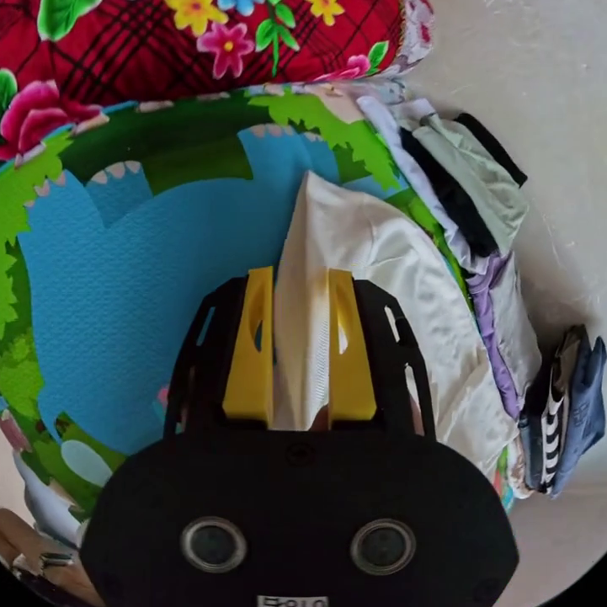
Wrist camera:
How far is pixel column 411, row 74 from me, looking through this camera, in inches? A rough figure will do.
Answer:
About 19 in
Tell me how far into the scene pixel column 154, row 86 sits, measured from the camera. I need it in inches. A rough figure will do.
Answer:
About 7 in
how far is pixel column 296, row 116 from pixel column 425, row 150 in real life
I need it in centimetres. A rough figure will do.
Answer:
About 30 cm
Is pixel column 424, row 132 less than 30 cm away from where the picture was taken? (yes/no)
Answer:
No
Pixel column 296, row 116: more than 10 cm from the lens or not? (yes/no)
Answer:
Yes
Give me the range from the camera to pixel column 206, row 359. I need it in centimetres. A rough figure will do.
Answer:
About 7 cm
